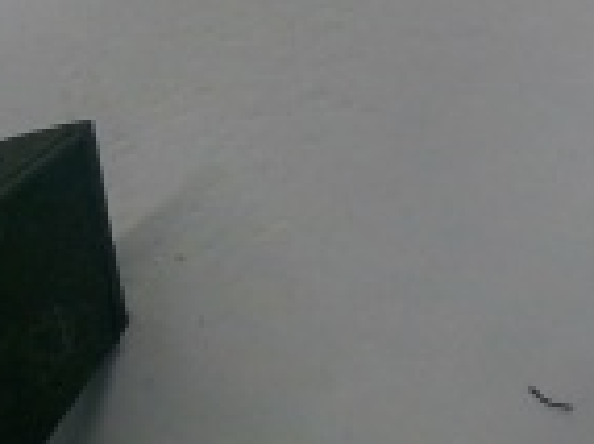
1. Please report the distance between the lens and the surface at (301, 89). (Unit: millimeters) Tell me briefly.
The surface at (301, 89) has a depth from the camera of 108 mm.
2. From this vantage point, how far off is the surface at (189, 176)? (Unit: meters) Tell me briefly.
Looking through the camera, the surface at (189, 176) is about 0.107 m away.
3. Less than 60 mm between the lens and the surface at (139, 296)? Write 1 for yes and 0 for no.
0
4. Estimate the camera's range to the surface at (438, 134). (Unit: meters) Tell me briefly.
The distance between the lens and the surface at (438, 134) is 0.103 m.
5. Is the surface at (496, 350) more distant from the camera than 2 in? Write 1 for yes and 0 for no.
1
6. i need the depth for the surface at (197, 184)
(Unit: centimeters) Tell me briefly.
The surface at (197, 184) is at a depth of 10.6 cm.
